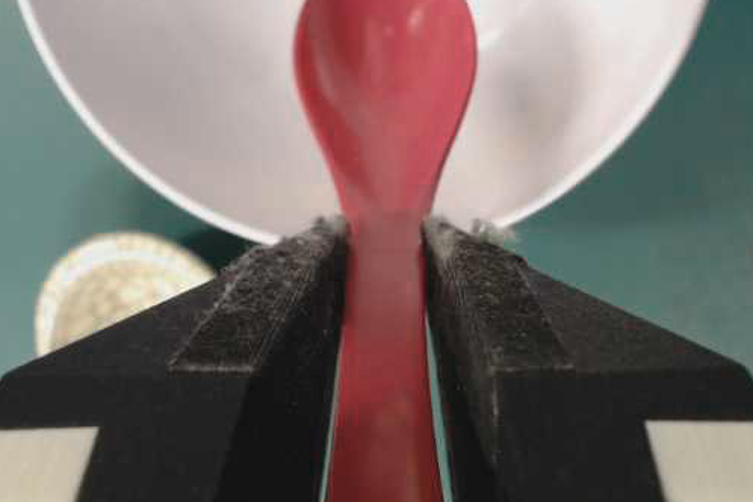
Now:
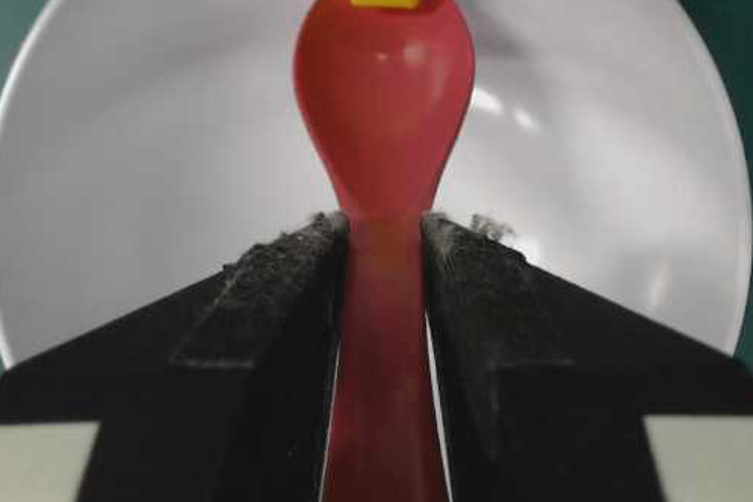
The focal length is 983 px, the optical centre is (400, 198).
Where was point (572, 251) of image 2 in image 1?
out of view
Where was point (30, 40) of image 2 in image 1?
out of view
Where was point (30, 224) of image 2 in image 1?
out of view
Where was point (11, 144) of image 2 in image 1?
out of view
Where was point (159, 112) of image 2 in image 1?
out of view
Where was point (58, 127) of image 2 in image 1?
out of view
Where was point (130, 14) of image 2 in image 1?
out of view
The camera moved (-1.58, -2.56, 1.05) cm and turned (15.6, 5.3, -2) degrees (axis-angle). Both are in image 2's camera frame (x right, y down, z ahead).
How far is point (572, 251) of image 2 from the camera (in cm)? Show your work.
In image 1: out of view, so can't triangulate
Depth by eye ≈ 23.4 cm
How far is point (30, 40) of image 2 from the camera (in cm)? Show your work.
In image 1: out of view, so can't triangulate
Depth by eye ≈ 19.7 cm
